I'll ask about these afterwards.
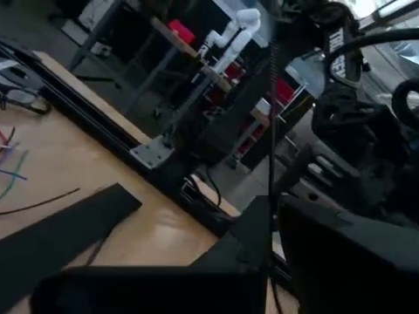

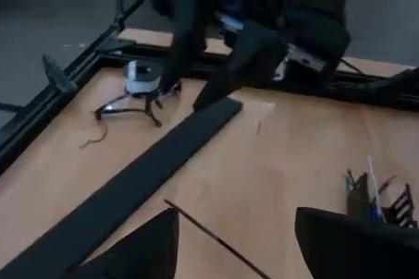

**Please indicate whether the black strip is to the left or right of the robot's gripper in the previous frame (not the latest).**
Left.

